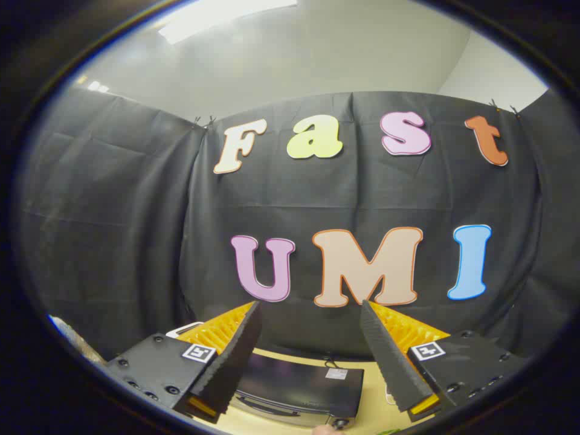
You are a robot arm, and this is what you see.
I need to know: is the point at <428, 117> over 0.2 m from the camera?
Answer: yes
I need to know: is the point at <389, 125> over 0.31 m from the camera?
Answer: yes
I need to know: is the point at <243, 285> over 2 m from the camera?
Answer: no
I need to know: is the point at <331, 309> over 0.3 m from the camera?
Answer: yes
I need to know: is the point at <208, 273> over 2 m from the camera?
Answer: no
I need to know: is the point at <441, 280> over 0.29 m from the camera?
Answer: yes
